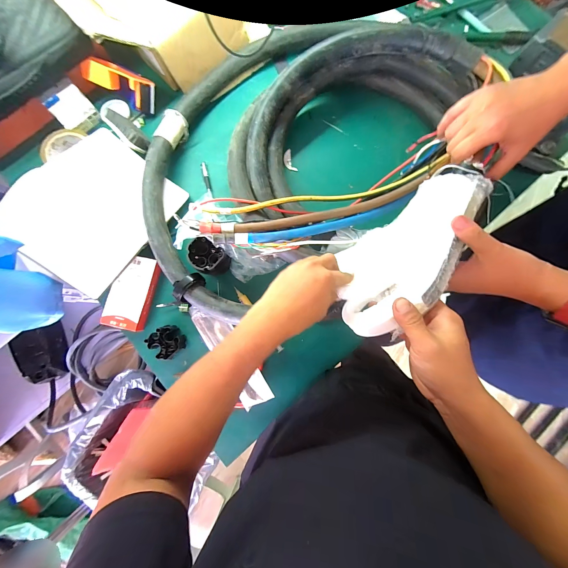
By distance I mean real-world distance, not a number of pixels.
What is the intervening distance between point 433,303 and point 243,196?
357mm

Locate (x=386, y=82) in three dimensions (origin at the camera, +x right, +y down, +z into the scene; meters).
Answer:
(0.226, -0.443, 0.552)

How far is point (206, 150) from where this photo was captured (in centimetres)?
57.3

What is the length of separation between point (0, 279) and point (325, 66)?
0.722 m

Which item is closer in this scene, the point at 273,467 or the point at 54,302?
the point at 273,467

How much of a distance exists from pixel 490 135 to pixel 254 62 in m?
0.510

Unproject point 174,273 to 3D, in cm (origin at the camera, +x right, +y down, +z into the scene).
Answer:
(-20.2, -1.9, 46.3)

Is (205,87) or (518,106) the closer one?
(518,106)

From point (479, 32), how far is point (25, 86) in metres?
1.023

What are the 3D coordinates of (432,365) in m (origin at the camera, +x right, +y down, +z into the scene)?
(0.149, 0.082, 0.252)

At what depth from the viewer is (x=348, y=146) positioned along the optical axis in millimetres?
566

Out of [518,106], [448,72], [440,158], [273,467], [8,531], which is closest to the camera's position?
[273,467]

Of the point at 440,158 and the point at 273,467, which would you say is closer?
the point at 273,467

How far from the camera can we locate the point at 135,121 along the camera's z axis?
0.584 metres

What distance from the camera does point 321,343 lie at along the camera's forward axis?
19.83 inches

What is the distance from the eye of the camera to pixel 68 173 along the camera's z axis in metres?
0.518

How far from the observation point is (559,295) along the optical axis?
27.7cm

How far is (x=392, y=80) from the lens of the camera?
0.547 m

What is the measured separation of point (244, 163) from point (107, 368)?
1346mm

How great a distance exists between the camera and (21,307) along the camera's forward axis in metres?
0.520

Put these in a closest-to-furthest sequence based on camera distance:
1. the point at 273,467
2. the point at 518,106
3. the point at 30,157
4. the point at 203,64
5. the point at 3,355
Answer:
the point at 273,467
the point at 518,106
the point at 203,64
the point at 30,157
the point at 3,355

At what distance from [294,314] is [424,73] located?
593mm

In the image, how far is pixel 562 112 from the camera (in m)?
0.318
